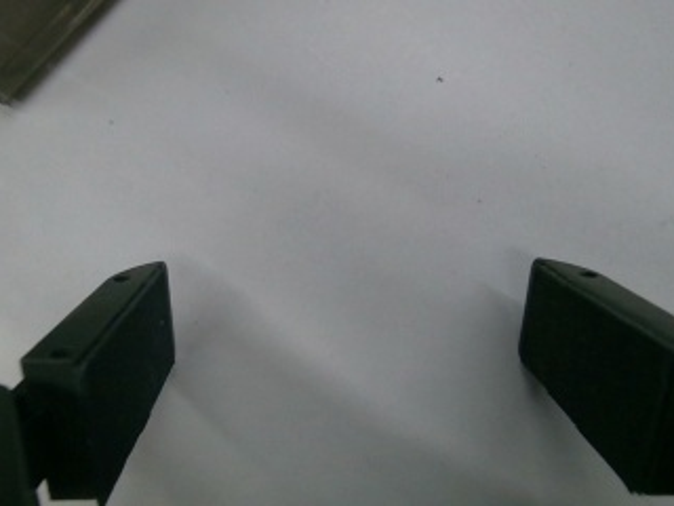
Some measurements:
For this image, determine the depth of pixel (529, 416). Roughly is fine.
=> Somewhere near 10 cm.
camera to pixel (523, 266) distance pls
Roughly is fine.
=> It's roughly 11 cm from the lens.
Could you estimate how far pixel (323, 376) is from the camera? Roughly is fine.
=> 10 cm or so.
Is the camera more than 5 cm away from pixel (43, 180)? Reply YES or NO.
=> YES.
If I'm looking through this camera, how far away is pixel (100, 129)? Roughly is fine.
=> Roughly 12 cm.
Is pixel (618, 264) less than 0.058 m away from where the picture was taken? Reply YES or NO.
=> NO.
